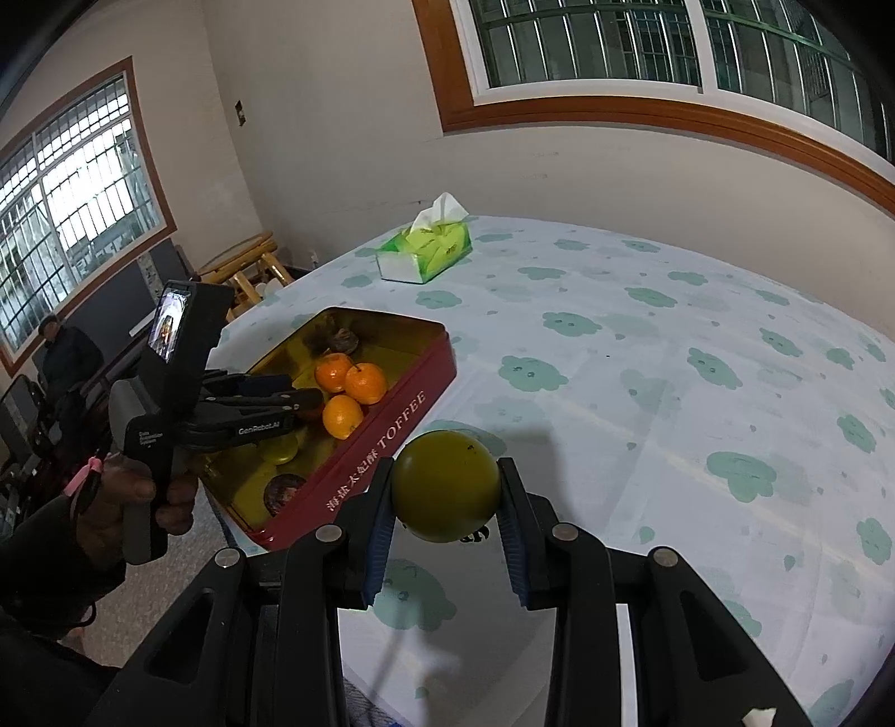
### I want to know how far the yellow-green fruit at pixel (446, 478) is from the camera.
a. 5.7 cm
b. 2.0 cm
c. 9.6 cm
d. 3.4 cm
c. 9.6 cm

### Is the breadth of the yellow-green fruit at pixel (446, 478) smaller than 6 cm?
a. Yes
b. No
a. Yes

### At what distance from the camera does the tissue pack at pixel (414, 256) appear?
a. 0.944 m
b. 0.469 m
b. 0.469 m

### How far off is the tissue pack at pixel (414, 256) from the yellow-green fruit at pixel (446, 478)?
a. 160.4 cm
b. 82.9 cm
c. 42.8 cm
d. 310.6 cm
c. 42.8 cm

